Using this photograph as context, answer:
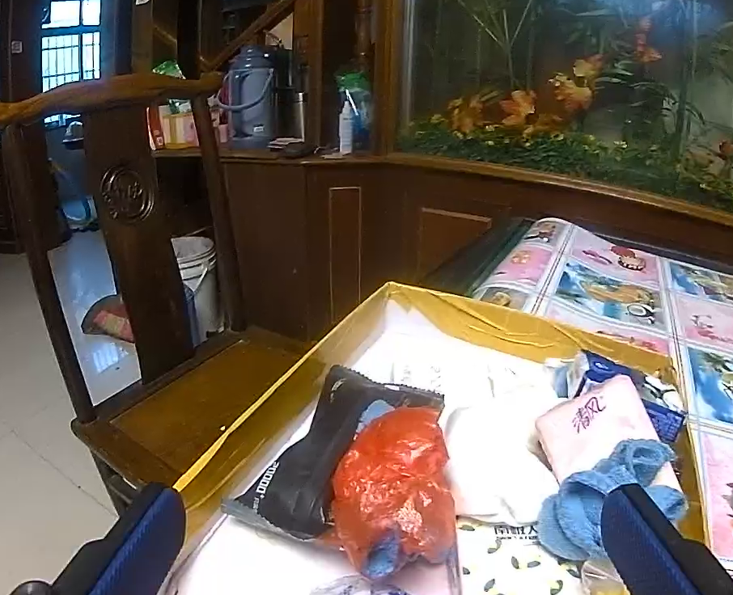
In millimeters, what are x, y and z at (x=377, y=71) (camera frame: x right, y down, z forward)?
(28, -737, 1503)

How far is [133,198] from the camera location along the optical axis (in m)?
0.753

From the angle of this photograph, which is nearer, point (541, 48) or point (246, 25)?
point (541, 48)

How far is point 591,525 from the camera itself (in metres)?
0.171

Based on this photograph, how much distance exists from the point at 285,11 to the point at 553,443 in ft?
6.767

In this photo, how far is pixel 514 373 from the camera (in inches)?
14.37

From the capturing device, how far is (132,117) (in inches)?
28.38

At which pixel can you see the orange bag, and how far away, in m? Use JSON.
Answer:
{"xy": [391, 483], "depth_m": 0.173}

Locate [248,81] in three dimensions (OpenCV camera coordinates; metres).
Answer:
(-0.409, -0.750, 1.572)

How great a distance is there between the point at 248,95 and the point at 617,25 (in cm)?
119.8

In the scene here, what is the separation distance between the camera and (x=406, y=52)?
1489 millimetres

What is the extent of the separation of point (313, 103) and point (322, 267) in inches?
22.67

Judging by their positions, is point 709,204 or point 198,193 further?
point 198,193

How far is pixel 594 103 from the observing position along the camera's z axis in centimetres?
128.5

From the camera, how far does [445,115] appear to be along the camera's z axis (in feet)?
5.013

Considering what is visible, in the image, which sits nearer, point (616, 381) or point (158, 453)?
point (616, 381)

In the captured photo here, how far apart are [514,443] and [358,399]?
0.087 metres

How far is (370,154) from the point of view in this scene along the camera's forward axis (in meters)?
1.595
